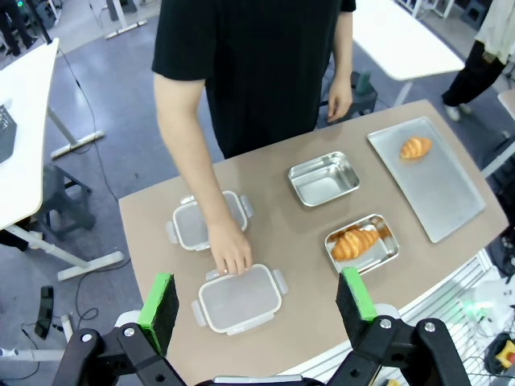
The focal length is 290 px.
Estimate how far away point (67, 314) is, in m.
1.450
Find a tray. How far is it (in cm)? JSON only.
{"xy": [438, 189], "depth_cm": 83.0}
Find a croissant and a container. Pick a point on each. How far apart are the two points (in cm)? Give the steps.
Croissant: pixel (355, 243), depth ~ 70.5 cm
Container: pixel (320, 180), depth ~ 83.8 cm
Difference in the image plane ~ 17.7 cm
Depth difference = 83.8 - 70.5 = 13.3 cm
Distance = sqrt(difference in the image plane**2 + depth difference**2) = sqrt(17.7**2 + 13.3**2) = 22.1 cm
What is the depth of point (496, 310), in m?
0.677
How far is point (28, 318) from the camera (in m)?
1.408
